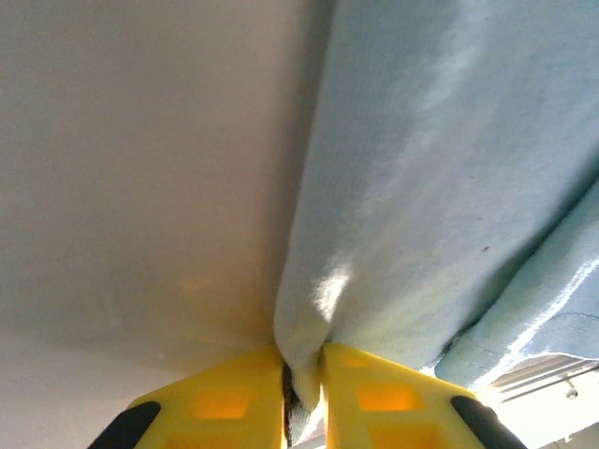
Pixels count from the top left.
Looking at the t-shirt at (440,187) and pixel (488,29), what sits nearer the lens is pixel (488,29).
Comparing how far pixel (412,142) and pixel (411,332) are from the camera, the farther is pixel (411,332).
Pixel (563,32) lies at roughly 6 cm from the camera.
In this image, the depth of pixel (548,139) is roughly 8 cm.
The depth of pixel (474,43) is 6 cm.
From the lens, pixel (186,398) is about 7 cm away.
